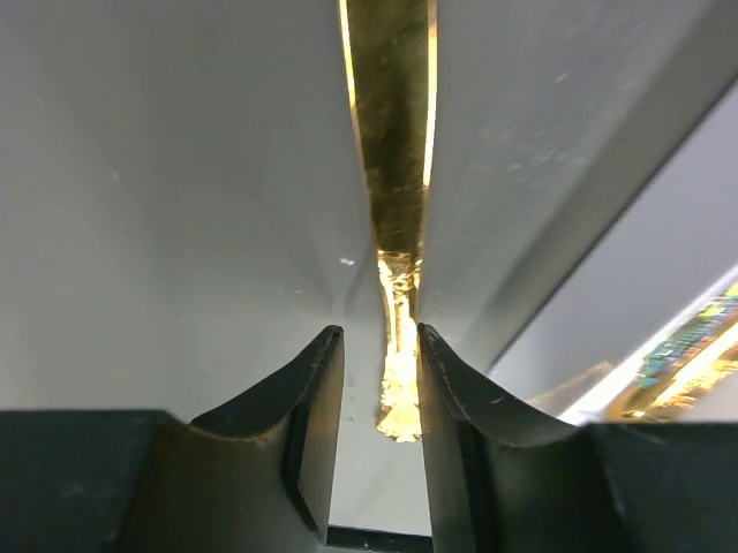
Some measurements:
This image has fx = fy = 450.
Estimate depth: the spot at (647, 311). Depth: 14.5 cm.
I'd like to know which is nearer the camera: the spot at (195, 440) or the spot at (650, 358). The spot at (195, 440).
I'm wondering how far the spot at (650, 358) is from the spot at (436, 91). approx 10.5 cm
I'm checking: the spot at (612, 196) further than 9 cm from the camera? Yes
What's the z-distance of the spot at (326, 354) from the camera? Roughly 11.4 cm.
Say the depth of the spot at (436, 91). 10.5 cm, roughly.
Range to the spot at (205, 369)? Close to 18.3 cm.
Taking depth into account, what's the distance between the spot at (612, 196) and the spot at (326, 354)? roughly 8.8 cm
